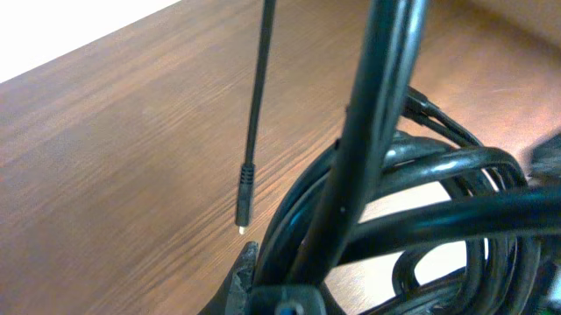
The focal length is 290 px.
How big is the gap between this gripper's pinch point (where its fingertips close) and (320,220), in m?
0.036

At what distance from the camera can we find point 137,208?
0.364m

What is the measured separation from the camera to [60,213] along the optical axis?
35.3cm

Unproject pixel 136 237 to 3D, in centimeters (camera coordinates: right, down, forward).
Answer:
(-17.8, 9.8, 34.7)

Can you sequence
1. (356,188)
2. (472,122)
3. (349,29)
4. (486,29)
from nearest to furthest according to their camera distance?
(356,188) → (472,122) → (349,29) → (486,29)

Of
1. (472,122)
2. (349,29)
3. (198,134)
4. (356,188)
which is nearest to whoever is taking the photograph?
(356,188)

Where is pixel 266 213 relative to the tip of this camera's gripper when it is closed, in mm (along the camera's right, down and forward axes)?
(-18, 40, 279)

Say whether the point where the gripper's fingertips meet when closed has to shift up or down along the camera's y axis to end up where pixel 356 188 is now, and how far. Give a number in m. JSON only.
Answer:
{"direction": "up", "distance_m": 0.027}

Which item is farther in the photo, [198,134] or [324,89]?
[324,89]

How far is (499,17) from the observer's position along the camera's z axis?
63.6 cm

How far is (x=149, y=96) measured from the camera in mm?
451

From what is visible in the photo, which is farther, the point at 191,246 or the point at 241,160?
the point at 241,160

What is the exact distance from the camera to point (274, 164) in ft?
1.348

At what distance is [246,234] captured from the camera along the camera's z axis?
359 mm

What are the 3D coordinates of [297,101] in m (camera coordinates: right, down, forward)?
(0.027, -0.093, 0.471)

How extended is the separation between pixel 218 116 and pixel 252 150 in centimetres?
8.2

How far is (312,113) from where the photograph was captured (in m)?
0.461

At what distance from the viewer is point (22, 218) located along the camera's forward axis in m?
0.347

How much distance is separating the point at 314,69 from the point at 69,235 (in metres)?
0.438

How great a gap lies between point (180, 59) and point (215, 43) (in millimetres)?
73

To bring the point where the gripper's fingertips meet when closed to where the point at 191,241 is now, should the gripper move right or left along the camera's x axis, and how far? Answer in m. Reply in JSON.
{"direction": "left", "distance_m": 0.110}

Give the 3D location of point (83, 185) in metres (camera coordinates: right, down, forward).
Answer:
(-0.261, 0.037, 0.373)

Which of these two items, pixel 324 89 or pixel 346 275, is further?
pixel 324 89

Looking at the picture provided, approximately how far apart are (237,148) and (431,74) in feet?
1.278

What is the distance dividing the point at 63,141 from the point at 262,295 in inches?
18.16

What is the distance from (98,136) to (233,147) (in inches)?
7.72

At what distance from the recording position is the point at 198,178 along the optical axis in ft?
1.282
